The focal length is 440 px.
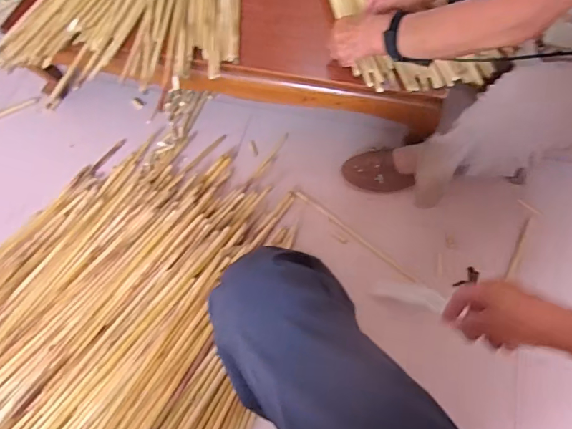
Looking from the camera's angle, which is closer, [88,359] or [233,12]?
[88,359]

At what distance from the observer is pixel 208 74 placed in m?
0.78

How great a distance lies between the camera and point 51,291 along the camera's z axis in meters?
0.77

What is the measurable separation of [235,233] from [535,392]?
0.55 m

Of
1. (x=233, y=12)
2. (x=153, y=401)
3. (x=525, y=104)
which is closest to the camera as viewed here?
(x=525, y=104)

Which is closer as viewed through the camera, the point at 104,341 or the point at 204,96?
the point at 104,341

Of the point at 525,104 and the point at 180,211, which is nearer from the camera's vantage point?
the point at 525,104

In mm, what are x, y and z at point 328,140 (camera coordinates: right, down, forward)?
(91, -158, 945)

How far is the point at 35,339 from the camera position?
736mm

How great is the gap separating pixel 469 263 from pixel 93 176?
0.75 metres

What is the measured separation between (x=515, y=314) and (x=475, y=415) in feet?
1.26

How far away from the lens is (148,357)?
0.69m

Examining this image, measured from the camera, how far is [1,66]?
0.80 meters

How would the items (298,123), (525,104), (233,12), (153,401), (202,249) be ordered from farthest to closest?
1. (298,123)
2. (233,12)
3. (202,249)
4. (153,401)
5. (525,104)

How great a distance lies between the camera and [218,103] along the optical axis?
990 millimetres

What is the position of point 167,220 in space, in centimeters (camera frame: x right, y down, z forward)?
(-22.3, 1.3, 82.5)

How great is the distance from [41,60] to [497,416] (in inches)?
38.76

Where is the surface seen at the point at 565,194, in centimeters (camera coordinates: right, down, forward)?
(54.5, -3.8, 85.3)

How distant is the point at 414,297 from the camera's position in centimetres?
76.8

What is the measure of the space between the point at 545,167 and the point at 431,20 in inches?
17.35

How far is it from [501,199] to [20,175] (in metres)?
1.08

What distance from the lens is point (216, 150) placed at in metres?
0.94

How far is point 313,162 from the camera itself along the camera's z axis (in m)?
0.92
